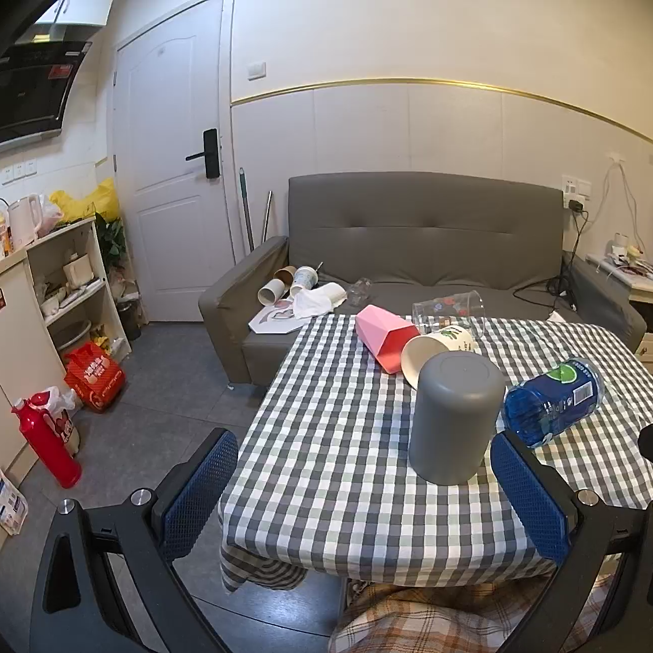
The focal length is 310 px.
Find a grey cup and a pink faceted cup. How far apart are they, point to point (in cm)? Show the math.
Grey cup: pixel (454, 417), depth ≈ 20.6 cm
Pink faceted cup: pixel (385, 339), depth ≈ 36.1 cm
Difference across the image ≈ 6.9 cm
Depth difference = 36.1 - 20.6 = 15.5 cm
Distance = √(difference across the image² + depth difference²) = √(6.9² + 15.5²) = 17.0 cm
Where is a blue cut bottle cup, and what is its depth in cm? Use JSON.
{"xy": [555, 399], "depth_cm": 24.1}
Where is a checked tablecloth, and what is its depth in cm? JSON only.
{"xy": [354, 482], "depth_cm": 25.3}
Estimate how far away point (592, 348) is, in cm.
42.1
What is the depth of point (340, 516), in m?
0.224
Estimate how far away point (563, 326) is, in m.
0.476
